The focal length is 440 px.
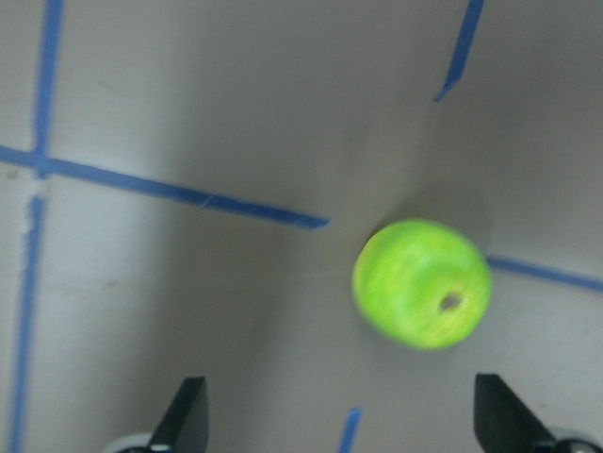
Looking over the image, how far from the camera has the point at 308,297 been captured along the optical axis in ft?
1.09

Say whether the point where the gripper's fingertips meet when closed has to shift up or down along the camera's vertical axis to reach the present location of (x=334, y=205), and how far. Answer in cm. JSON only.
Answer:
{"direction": "up", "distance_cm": 7.4}

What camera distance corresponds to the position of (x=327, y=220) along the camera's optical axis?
318mm

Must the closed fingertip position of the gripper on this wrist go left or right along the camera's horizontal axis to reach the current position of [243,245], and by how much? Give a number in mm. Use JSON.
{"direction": "left", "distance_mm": 56}

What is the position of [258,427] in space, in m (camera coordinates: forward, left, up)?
(0.356, 0.037, -0.162)

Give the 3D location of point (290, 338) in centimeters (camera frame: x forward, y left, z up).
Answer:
(33.8, 1.0, -8.5)

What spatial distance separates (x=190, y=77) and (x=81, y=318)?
19.1 centimetres

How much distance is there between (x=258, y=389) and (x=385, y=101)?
238 mm

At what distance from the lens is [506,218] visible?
32.8 centimetres

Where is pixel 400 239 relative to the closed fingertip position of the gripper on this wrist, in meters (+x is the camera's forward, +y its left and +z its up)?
(0.122, -0.050, 0.050)

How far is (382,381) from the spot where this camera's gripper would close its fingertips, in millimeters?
210

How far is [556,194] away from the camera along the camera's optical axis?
1.074 ft

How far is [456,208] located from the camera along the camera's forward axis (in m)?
0.32

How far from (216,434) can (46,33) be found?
1.031 feet

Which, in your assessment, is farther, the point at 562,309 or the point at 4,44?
the point at 562,309

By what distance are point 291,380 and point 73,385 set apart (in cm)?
16.7

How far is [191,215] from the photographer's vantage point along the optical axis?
1.016 ft

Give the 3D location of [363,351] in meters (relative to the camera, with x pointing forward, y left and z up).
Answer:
(0.346, -0.047, -0.097)

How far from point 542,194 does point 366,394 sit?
0.21 meters

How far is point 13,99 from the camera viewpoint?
28.2 centimetres

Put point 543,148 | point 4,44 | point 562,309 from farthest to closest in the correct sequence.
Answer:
point 562,309
point 543,148
point 4,44

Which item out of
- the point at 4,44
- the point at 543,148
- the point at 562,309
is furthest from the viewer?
the point at 562,309

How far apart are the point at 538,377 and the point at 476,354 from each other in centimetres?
6.1

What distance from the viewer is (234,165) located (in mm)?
304

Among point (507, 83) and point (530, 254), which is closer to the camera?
point (507, 83)

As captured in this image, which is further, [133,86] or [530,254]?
[530,254]

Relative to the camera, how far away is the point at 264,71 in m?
0.29
